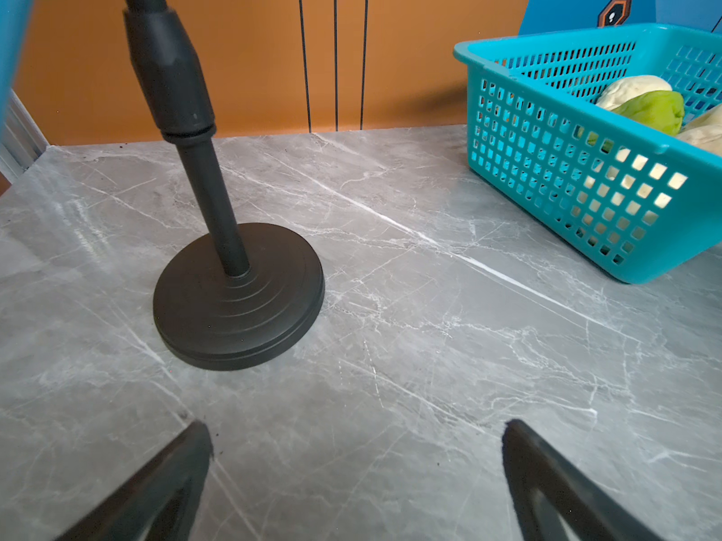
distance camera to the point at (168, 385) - 6.9 in
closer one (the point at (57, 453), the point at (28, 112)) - the point at (57, 453)
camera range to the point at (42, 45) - 12.2 in
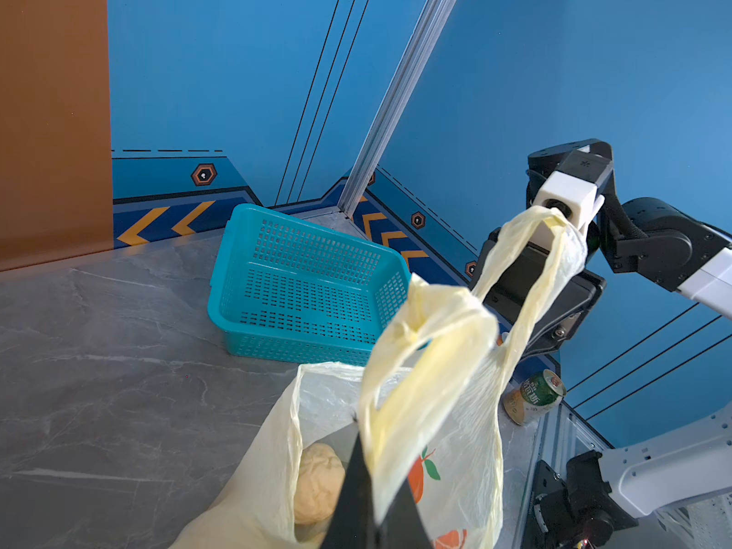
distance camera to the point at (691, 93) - 19.8 in
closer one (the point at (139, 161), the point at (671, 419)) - the point at (139, 161)
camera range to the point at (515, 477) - 21.7 in
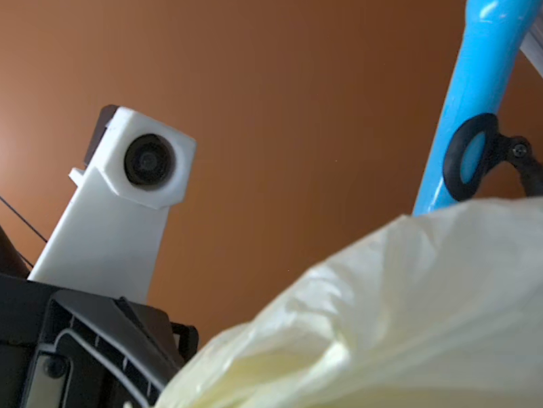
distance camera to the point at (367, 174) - 23.6 in
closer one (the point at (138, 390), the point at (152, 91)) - the point at (138, 390)
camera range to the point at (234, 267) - 23.2 in
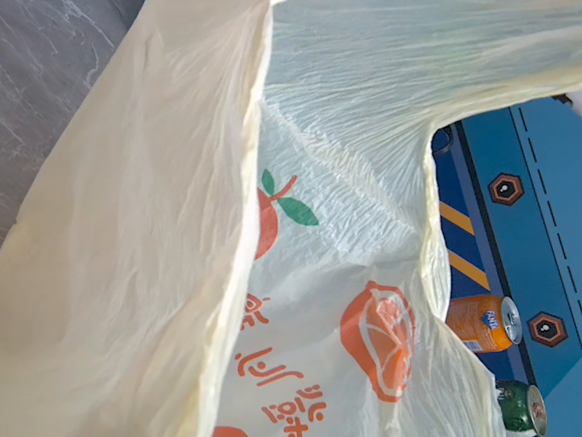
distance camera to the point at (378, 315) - 10.8 in
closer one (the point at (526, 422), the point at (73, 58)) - the point at (73, 58)
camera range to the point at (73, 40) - 14.6 in
